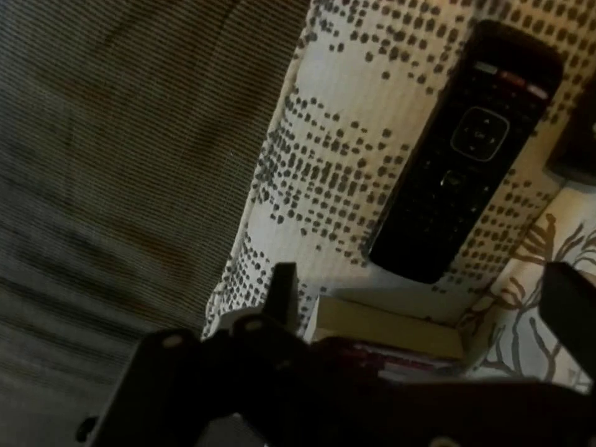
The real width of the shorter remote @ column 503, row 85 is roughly 5.2 cm.
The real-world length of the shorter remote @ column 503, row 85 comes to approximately 15.5 cm.
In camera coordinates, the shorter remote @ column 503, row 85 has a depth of 23.9 cm.
